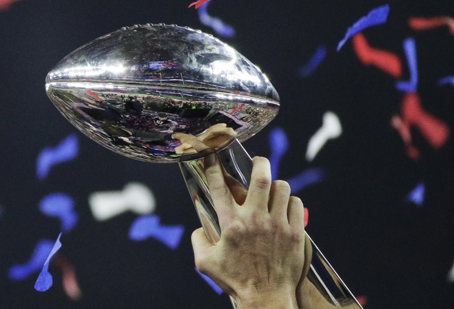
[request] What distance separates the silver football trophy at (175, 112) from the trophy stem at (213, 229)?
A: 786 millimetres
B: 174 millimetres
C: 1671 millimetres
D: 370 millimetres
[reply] B
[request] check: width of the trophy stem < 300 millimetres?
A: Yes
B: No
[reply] A
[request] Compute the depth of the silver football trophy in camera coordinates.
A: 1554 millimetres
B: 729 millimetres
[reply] B
